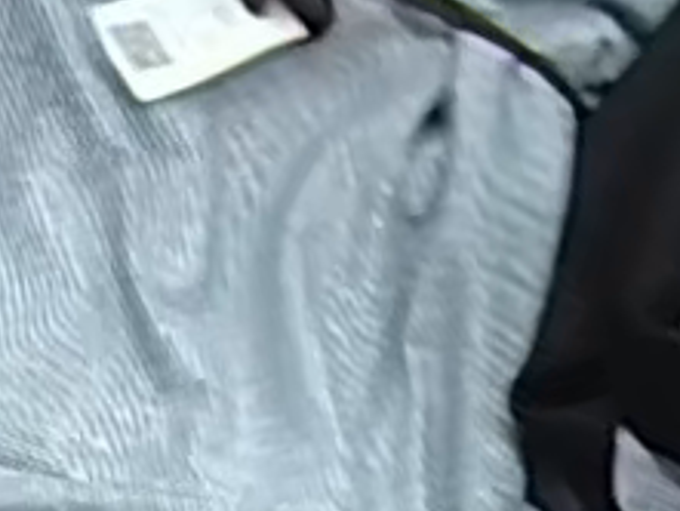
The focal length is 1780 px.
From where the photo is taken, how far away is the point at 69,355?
57.3 cm

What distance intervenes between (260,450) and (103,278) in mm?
91

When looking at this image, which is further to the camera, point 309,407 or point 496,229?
point 496,229

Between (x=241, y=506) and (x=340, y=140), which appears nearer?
(x=241, y=506)

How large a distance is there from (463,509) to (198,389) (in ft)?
0.307

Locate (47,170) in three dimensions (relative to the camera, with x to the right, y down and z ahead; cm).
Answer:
(-10.4, -3.0, 63.0)

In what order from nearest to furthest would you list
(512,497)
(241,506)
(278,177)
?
(241,506)
(512,497)
(278,177)

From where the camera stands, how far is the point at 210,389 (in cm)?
56.7

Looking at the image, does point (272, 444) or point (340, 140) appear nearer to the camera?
point (272, 444)

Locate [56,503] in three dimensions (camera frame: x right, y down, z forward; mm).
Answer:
(-84, 74, 527)

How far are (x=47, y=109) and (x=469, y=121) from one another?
15.6cm

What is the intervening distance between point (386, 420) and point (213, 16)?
17.6 centimetres

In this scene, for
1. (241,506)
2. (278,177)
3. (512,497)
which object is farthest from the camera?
(278,177)

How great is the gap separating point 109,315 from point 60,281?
2.3cm

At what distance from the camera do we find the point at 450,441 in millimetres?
593

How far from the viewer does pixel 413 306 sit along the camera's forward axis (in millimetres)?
619

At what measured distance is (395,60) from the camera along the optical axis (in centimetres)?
69.2

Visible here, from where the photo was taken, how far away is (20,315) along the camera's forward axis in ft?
1.916

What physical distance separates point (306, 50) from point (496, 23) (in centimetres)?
7.7

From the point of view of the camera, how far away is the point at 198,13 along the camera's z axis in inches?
26.23

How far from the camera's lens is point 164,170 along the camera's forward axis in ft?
2.057

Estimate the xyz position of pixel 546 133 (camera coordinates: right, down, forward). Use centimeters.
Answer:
(7.7, -4.6, 67.4)

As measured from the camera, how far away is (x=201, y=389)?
56.7cm
